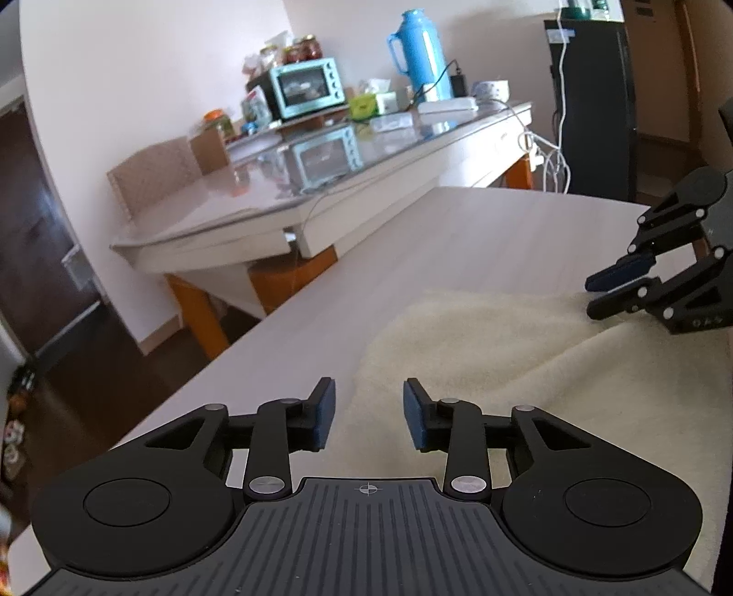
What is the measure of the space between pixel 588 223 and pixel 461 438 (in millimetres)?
368

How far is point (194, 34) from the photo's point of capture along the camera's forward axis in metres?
1.242

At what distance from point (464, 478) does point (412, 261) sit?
309 millimetres

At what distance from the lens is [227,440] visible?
85mm

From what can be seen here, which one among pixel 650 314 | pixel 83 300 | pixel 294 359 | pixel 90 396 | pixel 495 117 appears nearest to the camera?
pixel 650 314

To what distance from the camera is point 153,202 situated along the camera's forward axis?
1.264 m

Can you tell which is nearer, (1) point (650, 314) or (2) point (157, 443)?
(2) point (157, 443)

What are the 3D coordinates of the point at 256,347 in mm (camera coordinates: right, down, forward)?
(-101, 42, 303)

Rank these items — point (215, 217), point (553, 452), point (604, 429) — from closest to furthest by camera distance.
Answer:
point (553, 452) < point (604, 429) < point (215, 217)

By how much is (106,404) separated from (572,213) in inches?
76.88

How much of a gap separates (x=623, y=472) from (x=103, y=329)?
2.812 meters

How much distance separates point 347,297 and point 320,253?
7.6 cm

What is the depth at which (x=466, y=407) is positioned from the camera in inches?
3.89

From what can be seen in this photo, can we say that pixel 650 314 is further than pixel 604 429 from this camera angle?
Yes

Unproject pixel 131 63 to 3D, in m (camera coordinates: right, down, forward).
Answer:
(-1.169, -1.188, 1.070)

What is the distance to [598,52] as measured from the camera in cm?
65.6

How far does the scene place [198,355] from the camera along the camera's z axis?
1.483 meters

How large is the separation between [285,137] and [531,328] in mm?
1927

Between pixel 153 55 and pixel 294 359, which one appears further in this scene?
pixel 153 55

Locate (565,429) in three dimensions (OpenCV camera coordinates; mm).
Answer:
(53, 34, 76)

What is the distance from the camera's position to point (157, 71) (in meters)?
1.191

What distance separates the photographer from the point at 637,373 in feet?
0.527

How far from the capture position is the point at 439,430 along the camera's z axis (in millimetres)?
97
